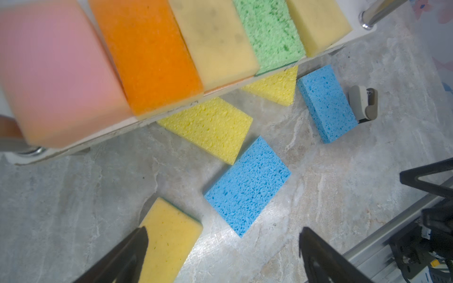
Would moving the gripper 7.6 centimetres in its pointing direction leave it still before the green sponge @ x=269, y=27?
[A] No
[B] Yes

B

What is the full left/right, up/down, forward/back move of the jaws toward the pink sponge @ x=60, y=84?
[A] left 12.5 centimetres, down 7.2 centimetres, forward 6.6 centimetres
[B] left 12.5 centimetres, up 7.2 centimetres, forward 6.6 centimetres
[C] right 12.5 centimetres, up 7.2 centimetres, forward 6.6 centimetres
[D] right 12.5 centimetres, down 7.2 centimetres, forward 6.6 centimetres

B

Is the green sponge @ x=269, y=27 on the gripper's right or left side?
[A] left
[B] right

B

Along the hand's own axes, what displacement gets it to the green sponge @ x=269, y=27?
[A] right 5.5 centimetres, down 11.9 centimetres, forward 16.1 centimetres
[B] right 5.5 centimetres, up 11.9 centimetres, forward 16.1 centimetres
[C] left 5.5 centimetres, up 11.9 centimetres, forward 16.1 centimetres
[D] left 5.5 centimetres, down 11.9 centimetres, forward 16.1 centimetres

B

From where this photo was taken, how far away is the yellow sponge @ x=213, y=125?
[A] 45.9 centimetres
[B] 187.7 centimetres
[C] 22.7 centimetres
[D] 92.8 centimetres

C

